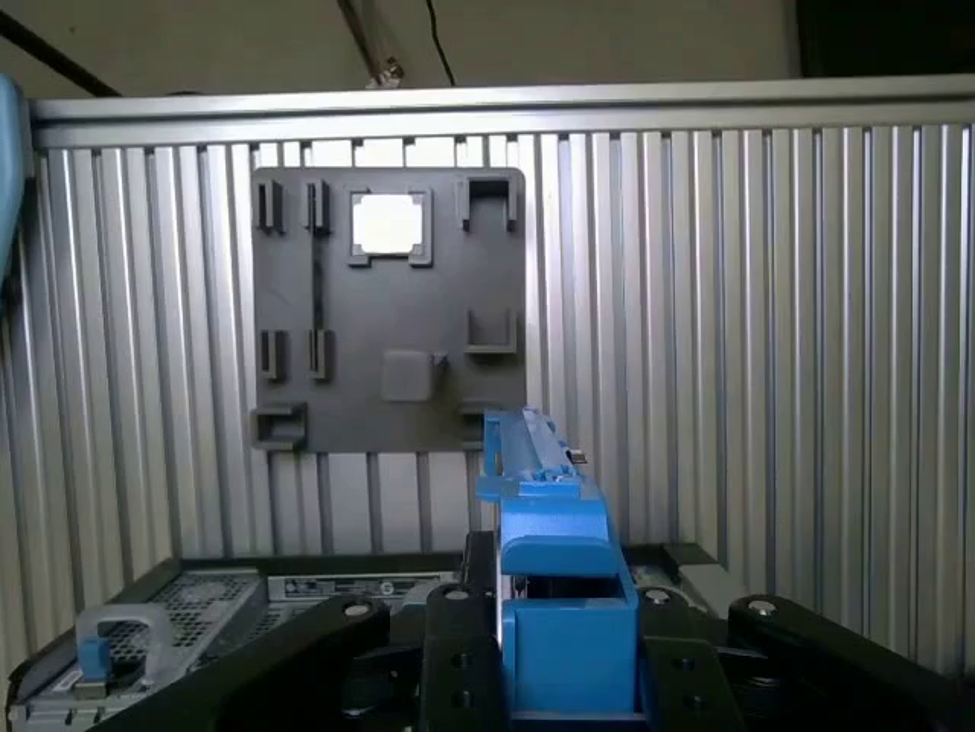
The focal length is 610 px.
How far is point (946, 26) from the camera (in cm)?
118.8
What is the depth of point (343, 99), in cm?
46.1
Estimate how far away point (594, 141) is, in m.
0.466
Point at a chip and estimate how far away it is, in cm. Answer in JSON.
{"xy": [387, 224], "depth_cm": 44.5}
